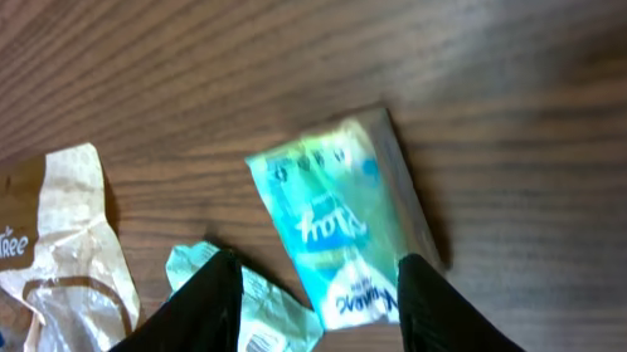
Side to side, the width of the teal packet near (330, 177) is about 2.0 in.
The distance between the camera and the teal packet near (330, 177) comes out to 5.5 in.
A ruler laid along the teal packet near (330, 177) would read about 2.8 in.
